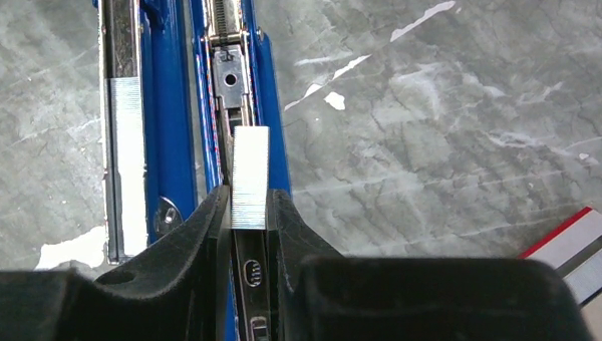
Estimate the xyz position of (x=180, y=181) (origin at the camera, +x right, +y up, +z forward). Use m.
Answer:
(-0.049, -0.004, 0.172)

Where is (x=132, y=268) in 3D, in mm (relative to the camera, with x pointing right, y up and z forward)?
(-32, -18, 80)

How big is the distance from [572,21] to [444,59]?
0.179ft

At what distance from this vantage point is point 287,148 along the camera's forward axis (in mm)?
184

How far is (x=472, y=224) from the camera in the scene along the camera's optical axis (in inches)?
7.48

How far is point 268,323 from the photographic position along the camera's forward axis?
0.163m

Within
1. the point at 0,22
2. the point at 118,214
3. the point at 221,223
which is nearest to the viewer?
the point at 221,223

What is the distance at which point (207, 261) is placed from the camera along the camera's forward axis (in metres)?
0.088

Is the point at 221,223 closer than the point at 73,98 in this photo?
Yes

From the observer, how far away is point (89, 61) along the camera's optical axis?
0.585ft

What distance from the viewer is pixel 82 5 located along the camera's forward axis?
0.176 meters

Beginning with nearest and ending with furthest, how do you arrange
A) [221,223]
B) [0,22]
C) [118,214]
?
[221,223] < [118,214] < [0,22]

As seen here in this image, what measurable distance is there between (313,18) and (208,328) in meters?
0.136

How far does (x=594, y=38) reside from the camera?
0.185m

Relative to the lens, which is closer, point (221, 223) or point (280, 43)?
point (221, 223)

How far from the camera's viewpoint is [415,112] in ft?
0.607

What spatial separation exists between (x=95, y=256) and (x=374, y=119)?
0.134m

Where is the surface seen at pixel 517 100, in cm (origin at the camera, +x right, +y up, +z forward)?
(8.9, 2.9, 18.6)

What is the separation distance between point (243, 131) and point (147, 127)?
0.113 ft

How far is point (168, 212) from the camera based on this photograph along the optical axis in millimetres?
169

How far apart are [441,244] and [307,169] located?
0.065 metres

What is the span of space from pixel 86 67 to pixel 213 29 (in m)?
0.065

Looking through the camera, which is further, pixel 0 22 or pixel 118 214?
pixel 0 22
